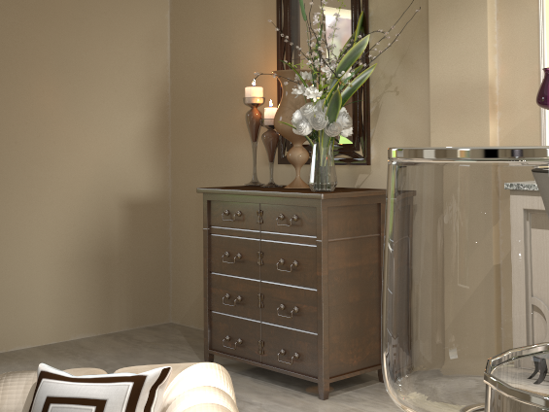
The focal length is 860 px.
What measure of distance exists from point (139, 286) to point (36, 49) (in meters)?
1.41

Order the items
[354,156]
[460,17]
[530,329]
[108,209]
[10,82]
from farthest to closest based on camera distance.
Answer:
[108,209] > [10,82] > [354,156] > [460,17] > [530,329]

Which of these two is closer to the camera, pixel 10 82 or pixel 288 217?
pixel 288 217

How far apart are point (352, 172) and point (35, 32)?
5.90 ft

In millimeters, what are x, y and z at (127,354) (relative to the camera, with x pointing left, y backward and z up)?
(708, -4279, -710)

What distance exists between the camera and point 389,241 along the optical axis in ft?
3.01

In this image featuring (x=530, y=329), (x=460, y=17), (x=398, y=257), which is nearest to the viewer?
(x=530, y=329)

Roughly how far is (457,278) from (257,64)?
360 cm

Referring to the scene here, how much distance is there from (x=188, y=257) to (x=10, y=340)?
1025 mm

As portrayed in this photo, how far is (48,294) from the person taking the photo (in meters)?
4.50

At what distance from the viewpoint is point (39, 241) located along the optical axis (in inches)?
175

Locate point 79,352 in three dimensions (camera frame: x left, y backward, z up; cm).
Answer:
(95, -434, -71)

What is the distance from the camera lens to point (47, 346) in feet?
14.7

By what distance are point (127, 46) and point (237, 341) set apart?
6.03ft

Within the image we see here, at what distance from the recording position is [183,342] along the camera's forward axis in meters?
4.51

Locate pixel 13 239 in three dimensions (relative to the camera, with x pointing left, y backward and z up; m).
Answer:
(1.30, -4.36, -0.16)

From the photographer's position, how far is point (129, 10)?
4.72m

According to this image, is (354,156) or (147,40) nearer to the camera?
(354,156)

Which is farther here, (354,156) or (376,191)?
(354,156)

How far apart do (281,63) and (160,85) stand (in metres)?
1.00

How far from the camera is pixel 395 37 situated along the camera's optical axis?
3.65 meters

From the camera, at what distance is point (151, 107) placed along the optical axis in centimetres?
485

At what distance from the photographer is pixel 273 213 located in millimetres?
3639
